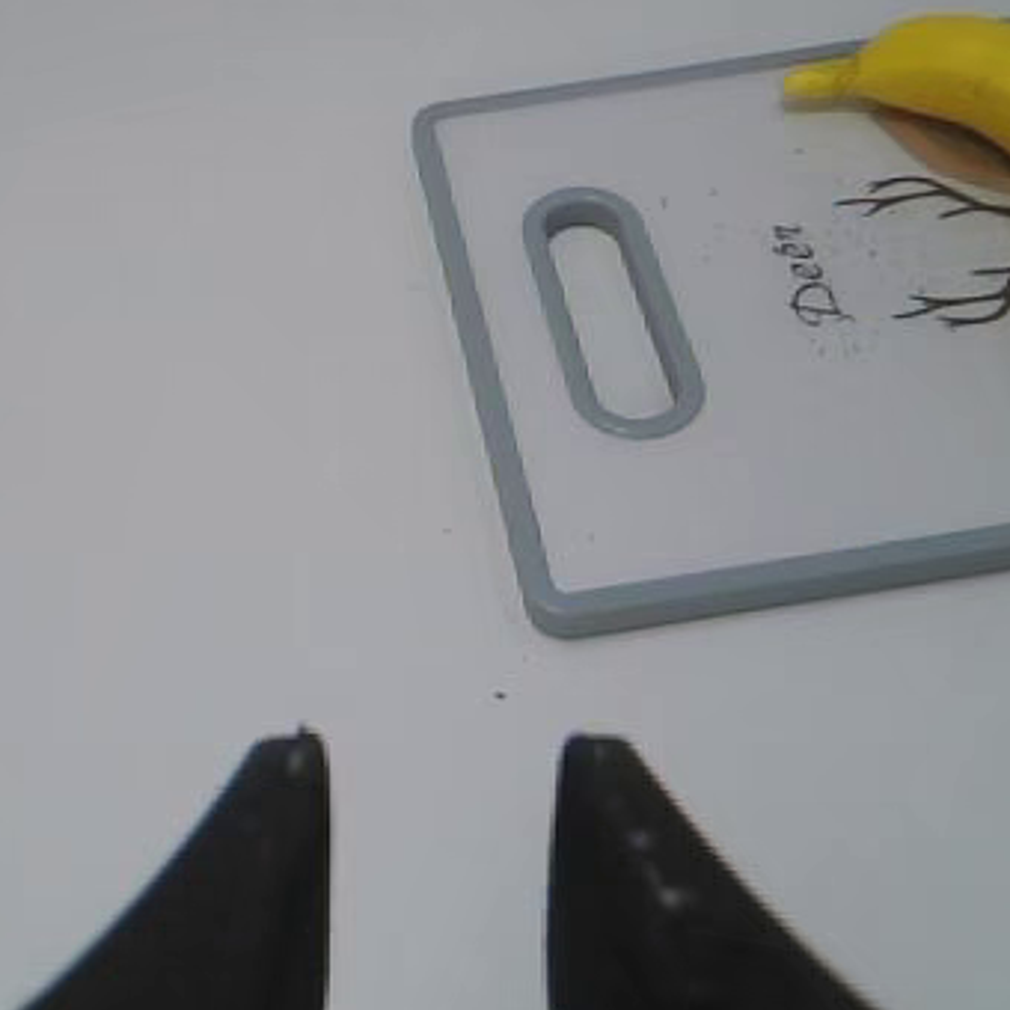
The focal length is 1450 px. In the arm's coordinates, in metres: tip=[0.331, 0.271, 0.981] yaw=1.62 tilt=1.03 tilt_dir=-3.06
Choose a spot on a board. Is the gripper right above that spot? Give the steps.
Board: pixel (732, 506)
Spot straight below the gripper: below the picture
Offset right in the picture ≈ 0.078 m
Offset up in the picture ≈ 0.198 m
Picture right, in the arm's axes = (cos(yaw), sin(yaw)) = (cos(1.62), sin(1.62)) = (-0.049, 0.999)
Picture up, in the arm's axes = (-sin(yaw), cos(yaw)) = (-0.999, -0.049)
Move = offset right * picture right + offset up * picture up = 0.078 * (-0.049, 0.999) + 0.198 * (-0.999, -0.049) = (-0.202, 0.068) m
New position = tip + move = (0.331, 0.271) + (-0.202, 0.068) = (0.129, 0.339) m
Distance to move = sqrt((-0.202)^2 + 0.068^2) = 0.213 m
Lined up (within 0.02 m)? 0.213 >= 0.02, so no
